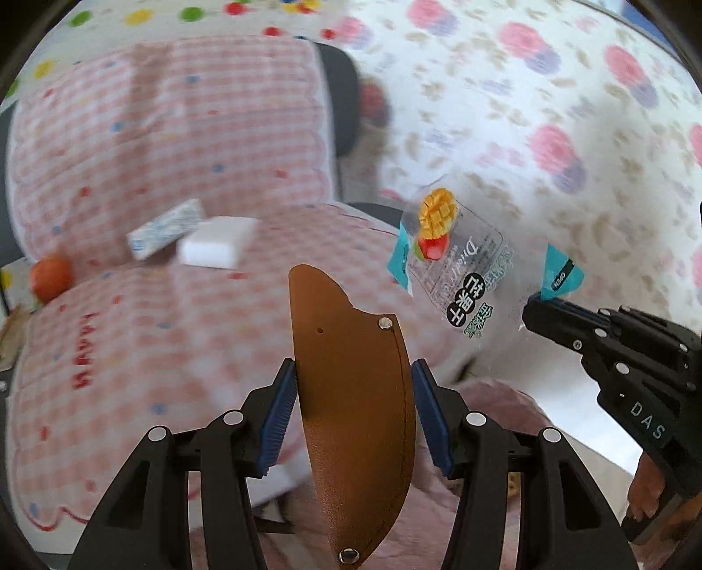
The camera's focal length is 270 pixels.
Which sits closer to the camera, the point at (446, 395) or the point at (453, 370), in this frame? the point at (446, 395)
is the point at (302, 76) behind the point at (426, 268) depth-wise yes
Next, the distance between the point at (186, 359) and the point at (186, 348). approx. 12 mm
